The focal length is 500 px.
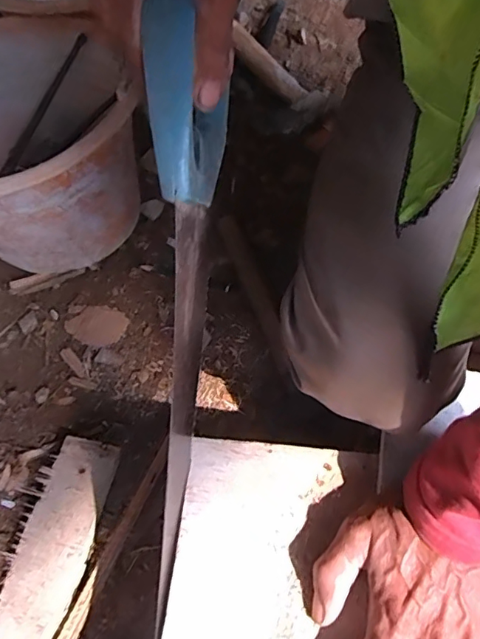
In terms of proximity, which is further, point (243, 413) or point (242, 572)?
point (243, 413)

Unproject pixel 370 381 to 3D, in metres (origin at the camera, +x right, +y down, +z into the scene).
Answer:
(0.089, 0.042, 0.339)

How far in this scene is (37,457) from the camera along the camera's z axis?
1.792ft

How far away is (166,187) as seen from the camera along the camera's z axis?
29.2 cm

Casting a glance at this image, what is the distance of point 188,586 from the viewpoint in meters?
0.37

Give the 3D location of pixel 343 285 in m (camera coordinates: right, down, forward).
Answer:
(0.073, -0.025, 0.350)

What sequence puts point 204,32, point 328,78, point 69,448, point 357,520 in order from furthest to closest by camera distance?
1. point 328,78
2. point 69,448
3. point 357,520
4. point 204,32

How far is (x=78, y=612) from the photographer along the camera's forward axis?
0.46 meters

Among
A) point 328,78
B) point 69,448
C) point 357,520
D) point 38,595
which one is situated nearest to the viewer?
point 357,520

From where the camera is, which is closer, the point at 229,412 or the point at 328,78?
the point at 229,412

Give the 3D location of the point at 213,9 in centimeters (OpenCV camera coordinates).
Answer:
(-1.6, -17.9, 27.6)

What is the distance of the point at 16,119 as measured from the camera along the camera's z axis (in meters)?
0.68

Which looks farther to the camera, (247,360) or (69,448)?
(247,360)

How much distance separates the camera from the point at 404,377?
0.33 m

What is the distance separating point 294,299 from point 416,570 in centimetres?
19.9

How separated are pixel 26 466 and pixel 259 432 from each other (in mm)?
239

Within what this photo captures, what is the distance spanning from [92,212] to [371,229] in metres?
0.34

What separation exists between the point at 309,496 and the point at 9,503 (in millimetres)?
308

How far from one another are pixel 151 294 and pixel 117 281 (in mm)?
51

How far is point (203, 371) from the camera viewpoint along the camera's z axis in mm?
593

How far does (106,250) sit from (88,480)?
0.28 m

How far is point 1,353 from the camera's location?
0.61 metres

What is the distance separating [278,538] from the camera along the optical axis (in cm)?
38.4
